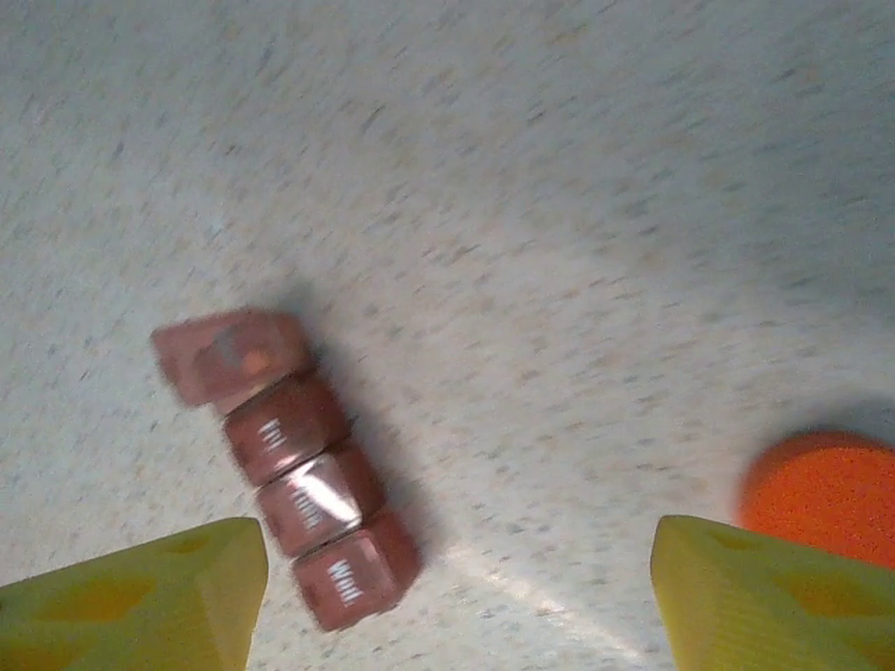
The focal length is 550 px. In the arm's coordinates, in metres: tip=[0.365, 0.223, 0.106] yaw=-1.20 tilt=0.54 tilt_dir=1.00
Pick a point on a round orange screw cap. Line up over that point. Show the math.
Round orange screw cap: at (818, 489)
Going straight down, the gripper lands at: (552, 434)
Error right in the image ≈ 0.073 m
Error up in the image ≈ -0.007 m
Image right, in the arm's axes = (cos(yaw), sin(yaw)) = (cos(-1.20), sin(-1.20)) = (0.362, -0.932)
Image up, in the arm's axes = (-sin(yaw), cos(yaw)) = (0.932, 0.362)
Move = error right * image right + error up * image up = 0.073 * (0.362, -0.932) + (-0.007) * (0.932, 0.362) = (0.020, -0.071) m
Goal = tip + move = (0.365, 0.223) + (0.020, -0.071) = (0.385, 0.152) m
Length of the move = sqrt(0.020^2 + (-0.071)^2) = 0.074 m
Lined up to begin with (within 0.02 m)? 0.074 >= 0.02, so no
